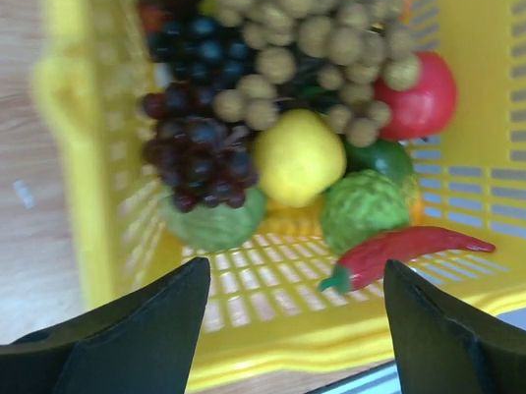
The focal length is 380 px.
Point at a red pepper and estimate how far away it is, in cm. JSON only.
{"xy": [359, 267], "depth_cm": 25.2}
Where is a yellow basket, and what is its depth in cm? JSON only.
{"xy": [505, 174], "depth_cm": 31.7}
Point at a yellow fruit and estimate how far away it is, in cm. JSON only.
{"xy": [298, 152], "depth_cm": 29.6}
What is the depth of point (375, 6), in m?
0.245
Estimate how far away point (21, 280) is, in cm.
35.8
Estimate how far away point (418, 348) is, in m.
0.104
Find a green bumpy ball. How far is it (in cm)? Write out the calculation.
Location: (366, 205)
Edge pixels: (322, 225), (402, 189)
Size in the image = sqrt((402 - 322)**2 + (225 - 189)**2) = 88 px
Physical size ~ 7.5 cm
Depth = focal length * physical size / size in the image = 380 * 7.5 / 88 = 32.4 cm
